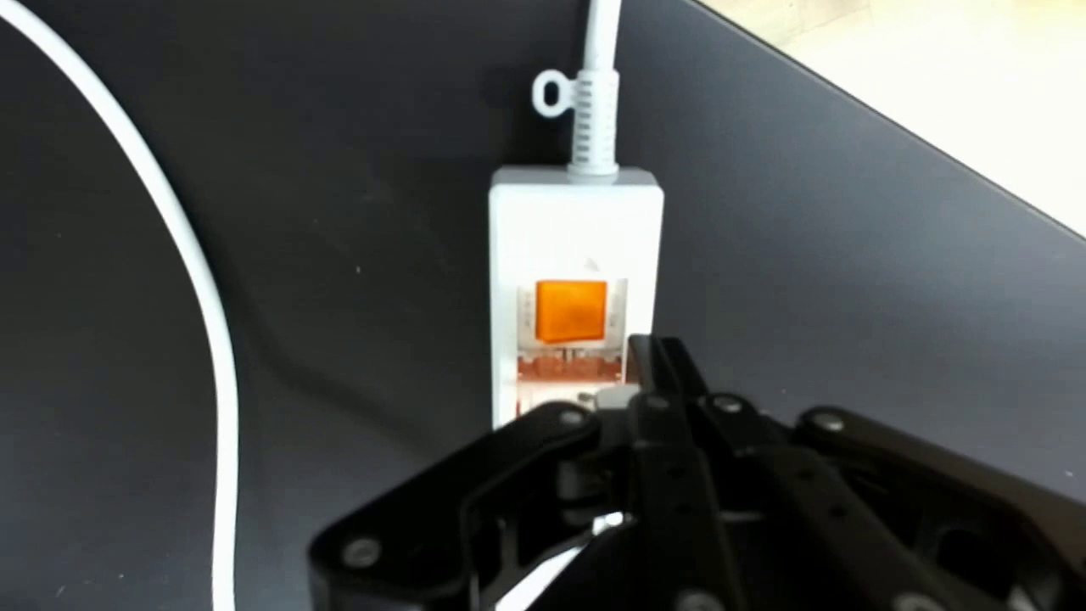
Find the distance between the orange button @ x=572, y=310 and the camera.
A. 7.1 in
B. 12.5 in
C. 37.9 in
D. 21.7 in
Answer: A
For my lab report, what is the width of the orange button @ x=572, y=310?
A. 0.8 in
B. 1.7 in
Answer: A
